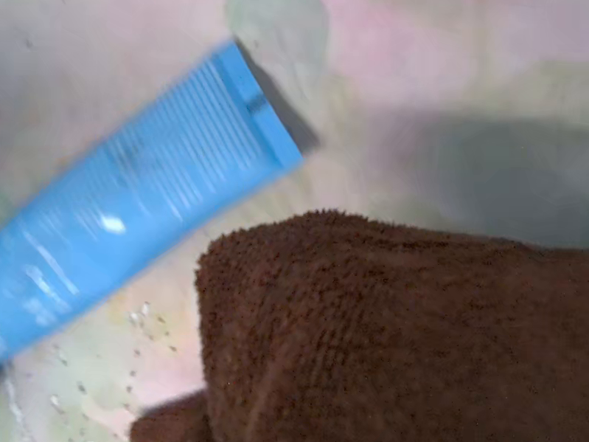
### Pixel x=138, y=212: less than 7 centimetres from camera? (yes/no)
No

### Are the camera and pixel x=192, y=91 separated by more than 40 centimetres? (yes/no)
No

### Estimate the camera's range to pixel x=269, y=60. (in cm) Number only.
16.2

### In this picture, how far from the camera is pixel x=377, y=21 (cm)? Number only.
15.3

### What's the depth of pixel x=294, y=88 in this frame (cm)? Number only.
16.0

